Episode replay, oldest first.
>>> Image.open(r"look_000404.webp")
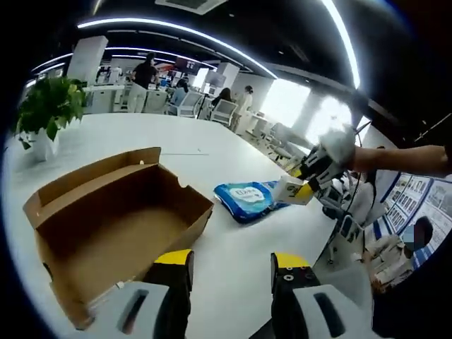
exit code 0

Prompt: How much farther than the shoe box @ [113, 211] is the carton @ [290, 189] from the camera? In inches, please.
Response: 4.0

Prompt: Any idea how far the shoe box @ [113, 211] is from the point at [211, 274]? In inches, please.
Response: 8.7

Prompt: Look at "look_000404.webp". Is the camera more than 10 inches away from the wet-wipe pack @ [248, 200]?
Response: Yes.

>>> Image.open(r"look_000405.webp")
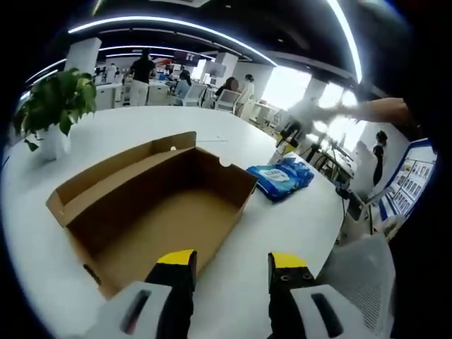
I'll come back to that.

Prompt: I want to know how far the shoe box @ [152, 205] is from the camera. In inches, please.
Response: 10.0

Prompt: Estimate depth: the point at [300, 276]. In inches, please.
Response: 2.8

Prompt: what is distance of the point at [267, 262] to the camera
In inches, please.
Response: 9.6

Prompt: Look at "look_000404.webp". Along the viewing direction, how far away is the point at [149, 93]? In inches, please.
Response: 80.3

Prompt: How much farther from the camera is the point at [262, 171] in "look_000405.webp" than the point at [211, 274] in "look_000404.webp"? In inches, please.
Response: 8.0

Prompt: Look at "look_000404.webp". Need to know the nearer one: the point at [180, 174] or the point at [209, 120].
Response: point at [180, 174]

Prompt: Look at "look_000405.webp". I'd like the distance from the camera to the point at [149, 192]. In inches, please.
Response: 9.0

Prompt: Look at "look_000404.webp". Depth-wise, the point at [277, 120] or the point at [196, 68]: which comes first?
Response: point at [196, 68]

